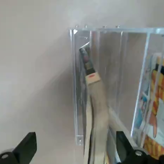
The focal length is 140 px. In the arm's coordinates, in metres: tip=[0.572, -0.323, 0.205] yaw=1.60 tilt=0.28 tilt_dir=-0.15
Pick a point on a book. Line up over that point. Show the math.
Book: at (95, 105)
Spot straight below the gripper: (85, 76)
Gap right in the image: about 0.018 m
Gap up in the image: about 0.049 m (measured in the arm's xy plane; from this camera angle, the point appears below the landing spot)
Image right, in the arm's axes = (cos(yaw), sin(yaw)) = (cos(1.60), sin(1.60)) = (-0.029, 1.000)
Image up, in the arm's axes = (-sin(yaw), cos(yaw)) = (-1.000, -0.029)
Move = gap right * image right + gap up * image up = 0.018 * (-0.029, 1.000) + 0.049 * (-1.000, -0.029) = (-0.050, 0.017) m
Goal = tip + move = (0.572, -0.323) + (-0.050, 0.017) = (0.522, -0.306) m
Length of the move = sqrt((-0.050)^2 + 0.017^2) = 0.053 m
Lined up to begin with (within 0.02 m)? 0.053 >= 0.02, so no
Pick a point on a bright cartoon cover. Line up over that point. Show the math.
Bright cartoon cover: at (162, 109)
Spot straight below the gripper: (85, 76)
Gap right in the image: about 0.084 m
Gap up in the image: about 0.037 m (measured in the arm's xy plane; from this camera angle, the point appears below the landing spot)
Image right, in the arm's axes = (cos(yaw), sin(yaw)) = (cos(1.60), sin(1.60)) = (-0.029, 1.000)
Image up, in the arm's axes = (-sin(yaw), cos(yaw)) = (-1.000, -0.029)
Move = gap right * image right + gap up * image up = 0.084 * (-0.029, 1.000) + 0.037 * (-1.000, -0.029) = (-0.039, 0.083) m
Goal = tip + move = (0.572, -0.323) + (-0.039, 0.083) = (0.533, -0.240) m
Length of the move = sqrt((-0.039)^2 + 0.083^2) = 0.092 m
Lined up to begin with (within 0.02 m)? 0.092 >= 0.02, so no
